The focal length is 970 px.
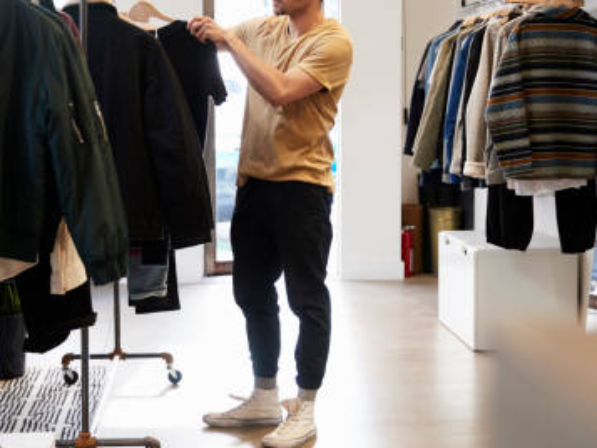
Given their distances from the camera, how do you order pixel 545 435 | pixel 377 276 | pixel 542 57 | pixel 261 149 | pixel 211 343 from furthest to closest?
pixel 377 276 → pixel 211 343 → pixel 542 57 → pixel 261 149 → pixel 545 435

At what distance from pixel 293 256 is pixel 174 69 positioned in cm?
71

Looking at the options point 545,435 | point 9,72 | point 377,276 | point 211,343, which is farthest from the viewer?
point 377,276

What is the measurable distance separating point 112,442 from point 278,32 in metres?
1.43

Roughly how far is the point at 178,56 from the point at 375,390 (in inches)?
60.7

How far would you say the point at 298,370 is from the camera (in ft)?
10.7

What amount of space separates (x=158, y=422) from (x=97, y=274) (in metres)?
1.22

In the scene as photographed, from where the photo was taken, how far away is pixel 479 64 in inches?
171

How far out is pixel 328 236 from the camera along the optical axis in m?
3.24

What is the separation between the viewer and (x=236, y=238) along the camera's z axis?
129 inches

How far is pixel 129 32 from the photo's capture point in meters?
2.90

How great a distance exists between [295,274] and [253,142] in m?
0.45

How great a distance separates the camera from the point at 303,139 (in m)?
3.14

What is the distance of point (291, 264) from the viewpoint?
317 cm

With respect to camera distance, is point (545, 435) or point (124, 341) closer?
point (545, 435)

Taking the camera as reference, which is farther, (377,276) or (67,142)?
(377,276)

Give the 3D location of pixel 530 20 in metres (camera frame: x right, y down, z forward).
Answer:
(0.94, -0.83, 3.88)

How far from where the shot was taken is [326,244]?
3234mm

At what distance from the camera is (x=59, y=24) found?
8.23 ft

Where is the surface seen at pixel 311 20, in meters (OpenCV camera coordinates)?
(0.04, -0.68, 3.21)

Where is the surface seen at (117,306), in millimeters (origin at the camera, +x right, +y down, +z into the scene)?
(-733, 336, 4011)

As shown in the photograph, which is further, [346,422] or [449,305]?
[449,305]

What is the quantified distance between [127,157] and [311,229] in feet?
2.16
